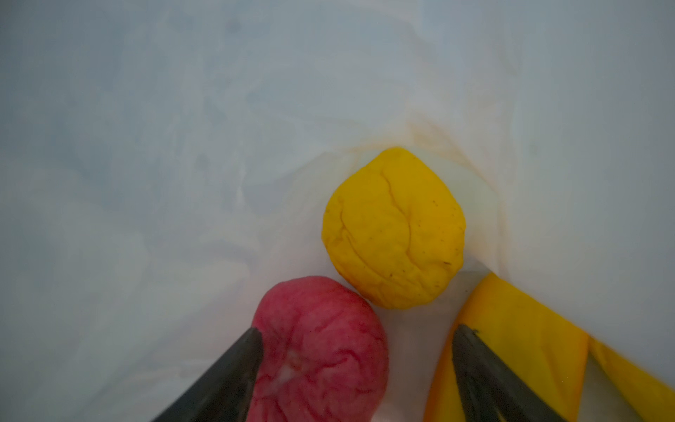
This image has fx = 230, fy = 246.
In the wrist-mounted camera's picture, how far above or below the tool's aim does the pink-red fruit at x=321, y=347 appear? Answer in millimeters. Number only. Positive means down. Not visible? Then just say "none". 3
Is a round yellow fruit in the frame? yes
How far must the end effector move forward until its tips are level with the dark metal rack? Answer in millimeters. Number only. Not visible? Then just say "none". none
